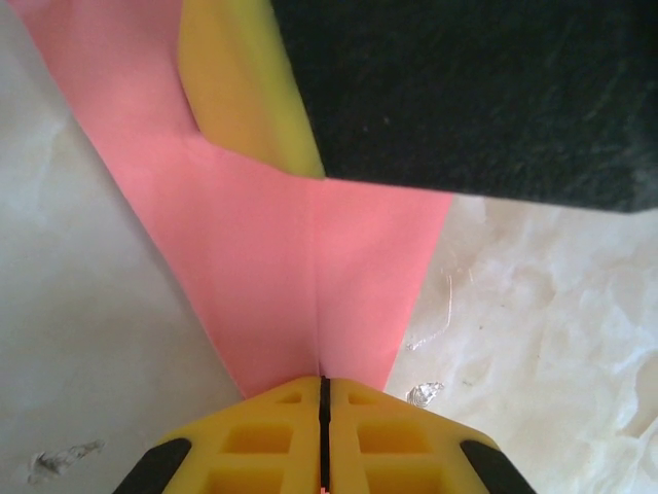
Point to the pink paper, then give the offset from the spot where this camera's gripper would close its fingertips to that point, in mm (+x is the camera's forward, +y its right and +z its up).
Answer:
(299,268), offset (-4, -6, 30)

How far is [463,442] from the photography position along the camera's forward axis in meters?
0.063

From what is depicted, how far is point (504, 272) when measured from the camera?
0.361 feet

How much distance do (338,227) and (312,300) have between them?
1.7cm

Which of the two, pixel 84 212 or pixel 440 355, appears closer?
pixel 84 212

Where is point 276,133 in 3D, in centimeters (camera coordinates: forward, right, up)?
(4.7, -0.5, 1.4)

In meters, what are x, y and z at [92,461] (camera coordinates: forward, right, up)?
(0.080, -0.046, -0.042)

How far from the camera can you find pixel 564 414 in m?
0.125

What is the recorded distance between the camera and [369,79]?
4.1 cm

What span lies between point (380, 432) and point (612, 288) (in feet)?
0.327

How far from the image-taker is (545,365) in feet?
0.392

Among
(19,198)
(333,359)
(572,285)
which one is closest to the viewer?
(19,198)

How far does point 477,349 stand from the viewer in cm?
11.0

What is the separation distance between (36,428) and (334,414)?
57 millimetres

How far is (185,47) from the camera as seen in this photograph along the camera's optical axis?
6.2 cm

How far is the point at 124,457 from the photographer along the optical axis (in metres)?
0.082

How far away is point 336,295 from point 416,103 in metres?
0.060

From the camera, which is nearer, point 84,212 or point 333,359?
point 84,212
